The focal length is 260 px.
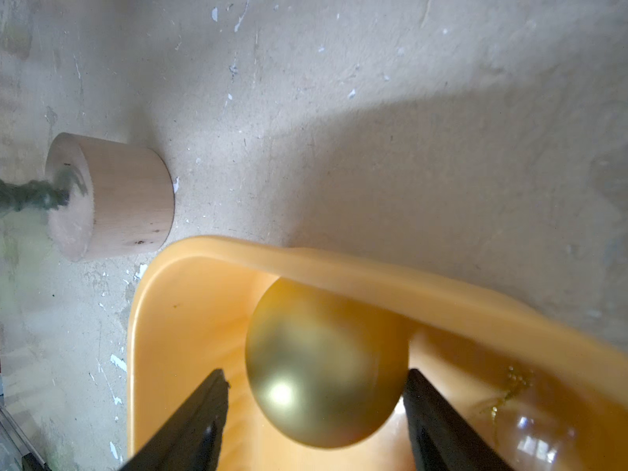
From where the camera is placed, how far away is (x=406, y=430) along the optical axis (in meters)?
0.12

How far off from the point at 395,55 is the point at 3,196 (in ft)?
0.69

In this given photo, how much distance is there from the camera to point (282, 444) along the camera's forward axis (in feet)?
0.50

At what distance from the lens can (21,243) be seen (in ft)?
1.25

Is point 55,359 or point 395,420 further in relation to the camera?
point 55,359

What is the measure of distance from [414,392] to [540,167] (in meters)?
0.08

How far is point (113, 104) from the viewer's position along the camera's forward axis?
0.735 ft

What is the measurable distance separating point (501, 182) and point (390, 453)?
116mm

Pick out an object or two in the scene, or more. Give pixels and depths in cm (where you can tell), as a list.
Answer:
- gold ornament (326, 363)
- yellow tray (183, 305): 11.0 cm

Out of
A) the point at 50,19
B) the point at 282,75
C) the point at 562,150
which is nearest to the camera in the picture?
the point at 562,150

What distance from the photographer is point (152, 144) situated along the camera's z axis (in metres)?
0.20

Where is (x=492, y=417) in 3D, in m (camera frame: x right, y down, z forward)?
(0.065, 0.062, 0.097)

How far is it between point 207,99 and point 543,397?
8.27 inches

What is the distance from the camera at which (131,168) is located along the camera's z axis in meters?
0.17

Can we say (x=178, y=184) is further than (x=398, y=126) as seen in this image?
Yes

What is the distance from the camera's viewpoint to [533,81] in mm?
88

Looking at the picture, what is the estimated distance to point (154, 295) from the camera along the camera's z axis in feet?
0.32

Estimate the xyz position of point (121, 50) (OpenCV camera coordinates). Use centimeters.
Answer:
(-15.5, -13.9, 21.2)
